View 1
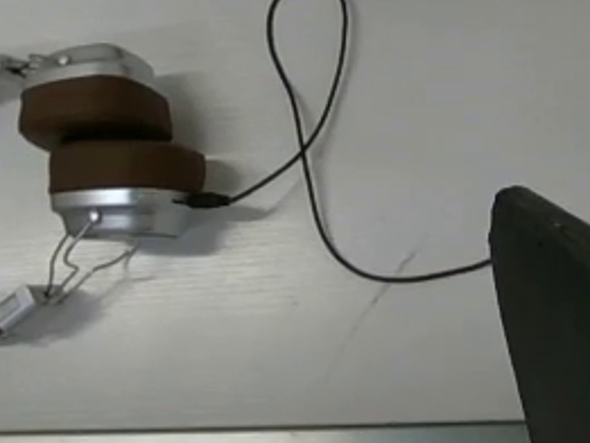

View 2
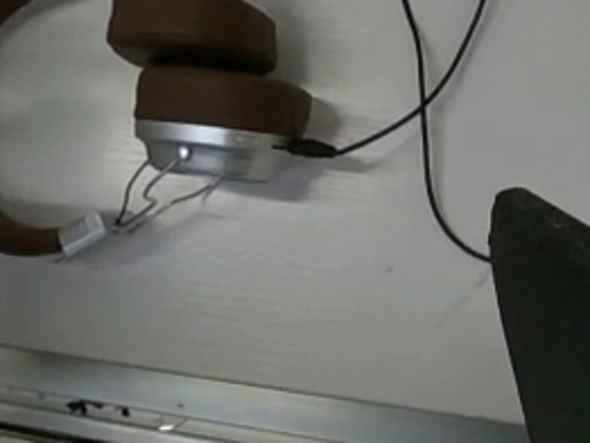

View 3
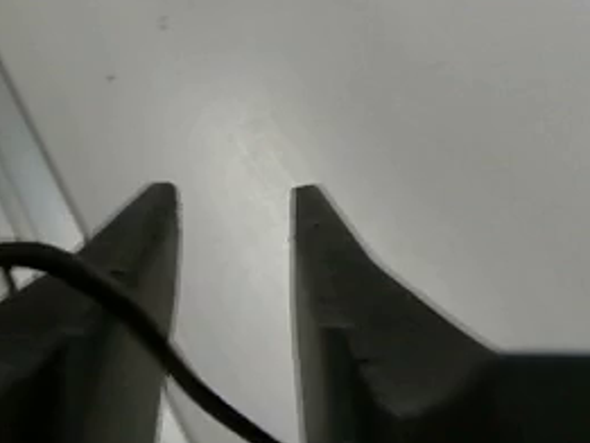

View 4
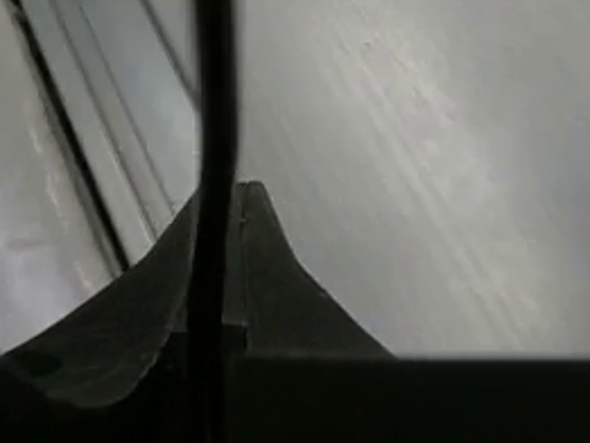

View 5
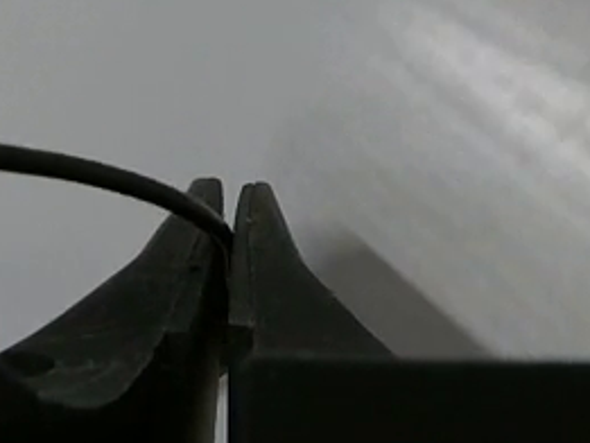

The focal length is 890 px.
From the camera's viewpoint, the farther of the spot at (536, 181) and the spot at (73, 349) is the spot at (536, 181).
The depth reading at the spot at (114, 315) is 9.0 centimeters.
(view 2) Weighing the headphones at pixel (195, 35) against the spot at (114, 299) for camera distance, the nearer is the headphones at pixel (195, 35).
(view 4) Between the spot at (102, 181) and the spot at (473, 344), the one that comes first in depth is the spot at (473, 344).
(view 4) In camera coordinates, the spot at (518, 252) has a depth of 23.1 centimeters.
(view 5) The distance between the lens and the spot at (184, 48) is 18.6 centimeters.
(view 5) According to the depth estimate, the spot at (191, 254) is 10.9 centimeters from the camera.
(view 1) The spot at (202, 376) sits 47.8 centimeters from the camera.
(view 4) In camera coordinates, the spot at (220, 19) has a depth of 26.5 centimeters.
